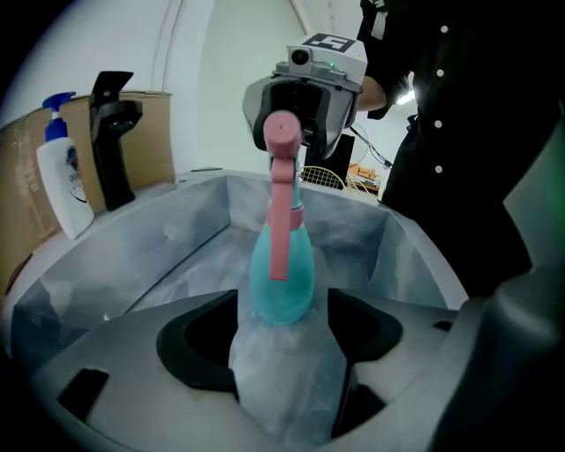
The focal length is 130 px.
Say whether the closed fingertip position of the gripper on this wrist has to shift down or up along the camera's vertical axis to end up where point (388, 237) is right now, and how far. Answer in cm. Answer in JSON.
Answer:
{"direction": "up", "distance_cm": 3.1}

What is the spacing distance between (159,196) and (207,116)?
588mm

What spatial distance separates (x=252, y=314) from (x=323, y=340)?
10.5 centimetres

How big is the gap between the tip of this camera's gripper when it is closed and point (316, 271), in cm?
15.1

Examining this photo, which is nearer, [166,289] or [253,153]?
[166,289]

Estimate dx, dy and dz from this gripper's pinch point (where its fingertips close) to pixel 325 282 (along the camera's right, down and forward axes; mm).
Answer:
(70, 52, 115)

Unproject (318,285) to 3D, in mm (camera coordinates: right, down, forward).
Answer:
(63, 108, 218)

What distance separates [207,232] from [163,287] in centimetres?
14.7

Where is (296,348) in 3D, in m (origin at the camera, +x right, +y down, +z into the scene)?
(0.018, 0.159, 0.134)

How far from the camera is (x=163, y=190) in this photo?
0.592ft

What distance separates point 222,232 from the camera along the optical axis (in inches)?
12.66

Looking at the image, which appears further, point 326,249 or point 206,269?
point 326,249

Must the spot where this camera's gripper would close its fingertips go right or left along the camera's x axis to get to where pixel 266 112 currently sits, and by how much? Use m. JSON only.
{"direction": "left", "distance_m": 0.019}

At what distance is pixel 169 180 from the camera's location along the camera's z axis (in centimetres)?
23.0

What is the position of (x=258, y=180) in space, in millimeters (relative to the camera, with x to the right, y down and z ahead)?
(-51, -93, 271)

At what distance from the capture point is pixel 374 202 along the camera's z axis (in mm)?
239

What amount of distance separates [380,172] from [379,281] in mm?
3711

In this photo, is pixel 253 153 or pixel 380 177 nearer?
pixel 253 153

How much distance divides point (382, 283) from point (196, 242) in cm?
35.5

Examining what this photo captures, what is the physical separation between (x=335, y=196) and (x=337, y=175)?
46.01 inches

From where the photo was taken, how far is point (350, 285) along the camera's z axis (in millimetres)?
219

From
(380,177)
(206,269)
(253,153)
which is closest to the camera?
(206,269)

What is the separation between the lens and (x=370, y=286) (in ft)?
0.693

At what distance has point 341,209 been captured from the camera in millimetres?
246

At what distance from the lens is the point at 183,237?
0.220 meters

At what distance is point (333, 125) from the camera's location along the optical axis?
0.076 metres

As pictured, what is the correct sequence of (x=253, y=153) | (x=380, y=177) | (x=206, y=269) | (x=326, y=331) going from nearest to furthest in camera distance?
(x=326, y=331)
(x=206, y=269)
(x=253, y=153)
(x=380, y=177)
